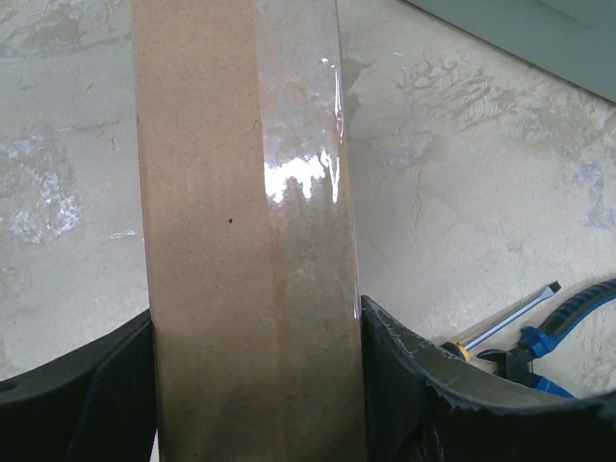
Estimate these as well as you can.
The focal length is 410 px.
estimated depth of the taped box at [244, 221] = 11.3cm.
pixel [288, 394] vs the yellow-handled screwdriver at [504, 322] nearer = Pixel [288, 394].
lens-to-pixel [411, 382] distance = 8.3cm.
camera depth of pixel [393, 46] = 32.2cm.
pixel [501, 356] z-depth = 31.0cm.
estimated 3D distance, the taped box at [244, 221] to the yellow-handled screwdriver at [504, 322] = 28.0cm.
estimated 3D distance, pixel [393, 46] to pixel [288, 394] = 29.0cm.
